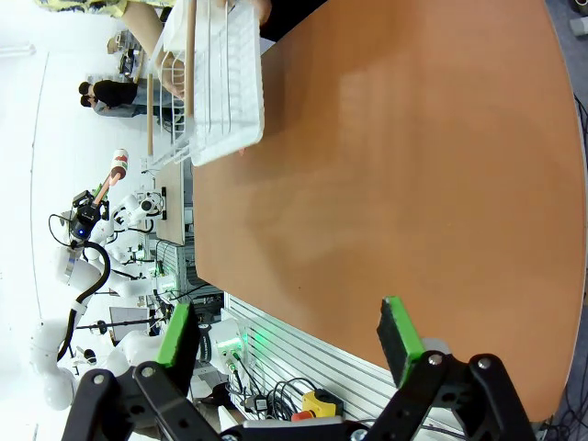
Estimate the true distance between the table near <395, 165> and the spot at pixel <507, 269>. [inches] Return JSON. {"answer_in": 8.0}
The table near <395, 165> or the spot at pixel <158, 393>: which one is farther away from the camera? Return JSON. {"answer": "table near <395, 165>"}
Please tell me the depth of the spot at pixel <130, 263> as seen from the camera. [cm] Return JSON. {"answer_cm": 272.7}
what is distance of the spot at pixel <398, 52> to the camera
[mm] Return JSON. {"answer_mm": 409}
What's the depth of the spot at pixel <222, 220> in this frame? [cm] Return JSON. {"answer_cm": 106.7}
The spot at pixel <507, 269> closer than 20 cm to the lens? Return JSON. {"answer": false}
